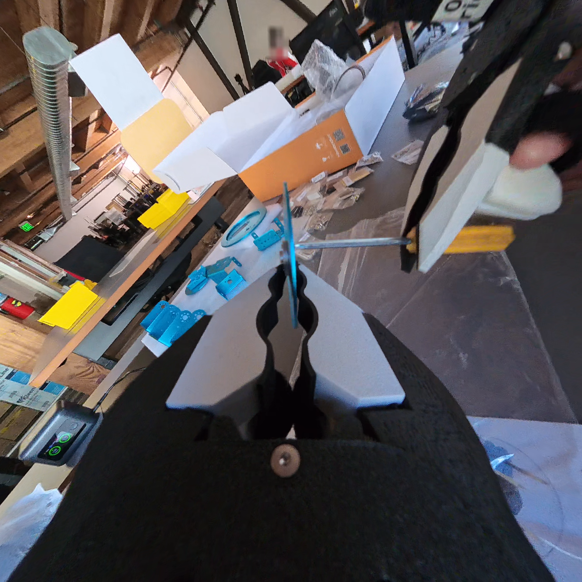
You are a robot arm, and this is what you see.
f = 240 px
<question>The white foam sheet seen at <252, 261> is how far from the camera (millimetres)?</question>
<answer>427 millimetres</answer>
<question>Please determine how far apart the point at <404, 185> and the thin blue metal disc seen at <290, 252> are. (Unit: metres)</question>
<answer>0.273 metres</answer>
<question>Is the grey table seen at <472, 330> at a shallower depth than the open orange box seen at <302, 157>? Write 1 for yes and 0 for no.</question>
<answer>1</answer>
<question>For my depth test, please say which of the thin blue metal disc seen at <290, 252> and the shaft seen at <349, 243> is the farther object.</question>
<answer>the shaft</answer>
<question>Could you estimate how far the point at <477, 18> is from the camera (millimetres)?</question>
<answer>154 millimetres</answer>
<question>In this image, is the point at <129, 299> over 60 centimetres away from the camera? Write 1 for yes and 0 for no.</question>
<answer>1</answer>
